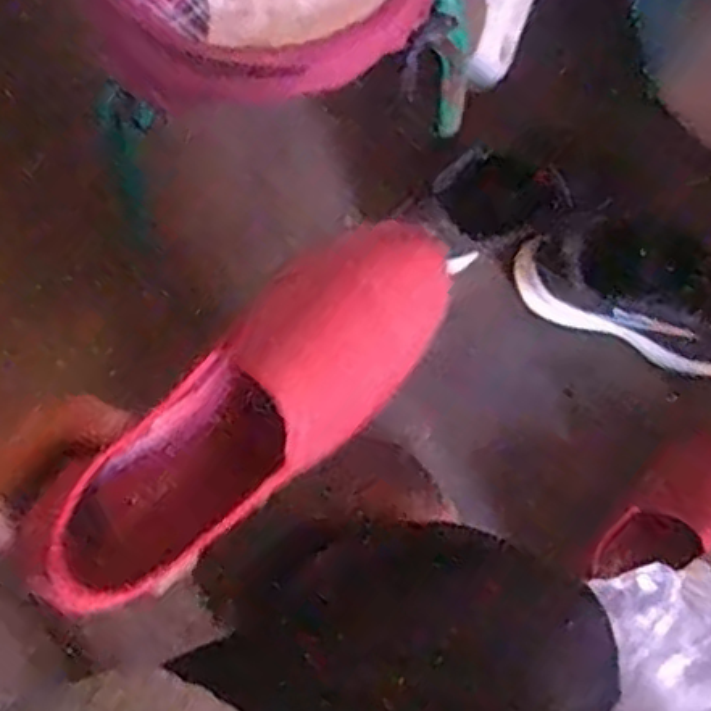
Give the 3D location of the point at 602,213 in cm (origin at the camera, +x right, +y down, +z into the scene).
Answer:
(23.0, -13.3, 89.9)

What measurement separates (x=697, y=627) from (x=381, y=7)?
447 millimetres

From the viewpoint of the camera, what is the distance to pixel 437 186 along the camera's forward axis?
36.22 inches

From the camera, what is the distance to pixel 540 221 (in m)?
0.909

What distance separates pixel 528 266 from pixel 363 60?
1.030 feet

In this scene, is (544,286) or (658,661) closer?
(658,661)

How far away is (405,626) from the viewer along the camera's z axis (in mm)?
504

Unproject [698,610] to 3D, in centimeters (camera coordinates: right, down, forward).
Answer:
(17.6, 13.0, 51.0)

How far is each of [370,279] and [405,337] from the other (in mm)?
33

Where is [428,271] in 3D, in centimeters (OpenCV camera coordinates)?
(3.3, -3.9, 44.2)

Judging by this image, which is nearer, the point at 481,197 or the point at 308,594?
the point at 308,594

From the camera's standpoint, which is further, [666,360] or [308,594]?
[666,360]

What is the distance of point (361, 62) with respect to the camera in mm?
678

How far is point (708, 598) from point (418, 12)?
44.1 centimetres

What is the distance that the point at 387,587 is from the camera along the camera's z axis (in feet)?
1.691

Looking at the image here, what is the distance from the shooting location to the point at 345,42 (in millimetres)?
669

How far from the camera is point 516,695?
0.473 metres

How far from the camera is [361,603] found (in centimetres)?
51.2

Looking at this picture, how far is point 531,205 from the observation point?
2.983ft

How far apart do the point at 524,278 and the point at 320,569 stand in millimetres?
477

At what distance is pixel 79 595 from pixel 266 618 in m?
0.133
